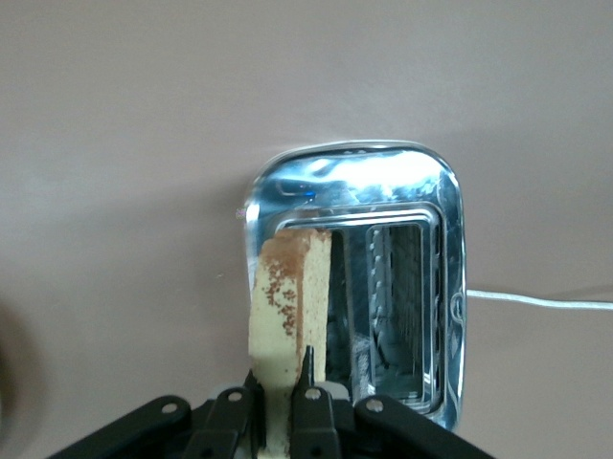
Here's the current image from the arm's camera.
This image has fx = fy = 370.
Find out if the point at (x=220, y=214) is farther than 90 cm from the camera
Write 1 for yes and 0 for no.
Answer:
0
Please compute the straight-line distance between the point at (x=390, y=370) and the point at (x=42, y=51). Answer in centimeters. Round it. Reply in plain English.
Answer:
The real-world distance between the point at (x=390, y=370) and the point at (x=42, y=51) is approximately 49 cm.
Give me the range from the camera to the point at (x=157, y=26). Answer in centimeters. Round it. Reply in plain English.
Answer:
From the viewpoint of this photo, the point at (x=157, y=26) is 39 cm away.
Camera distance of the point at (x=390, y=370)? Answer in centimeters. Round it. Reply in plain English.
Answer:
Along the camera's viewing axis, the point at (x=390, y=370) is 32 cm out.
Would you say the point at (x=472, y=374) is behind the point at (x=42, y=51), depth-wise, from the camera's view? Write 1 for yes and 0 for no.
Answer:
1
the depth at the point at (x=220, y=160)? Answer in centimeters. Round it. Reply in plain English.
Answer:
The z-distance from the camera to the point at (x=220, y=160) is 42 cm.
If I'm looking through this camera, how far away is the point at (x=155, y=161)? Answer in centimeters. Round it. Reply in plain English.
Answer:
The scene depth at the point at (x=155, y=161) is 42 cm.
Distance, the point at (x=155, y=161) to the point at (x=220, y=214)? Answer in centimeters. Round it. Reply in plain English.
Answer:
The point at (x=155, y=161) and the point at (x=220, y=214) sit about 9 cm from each other.
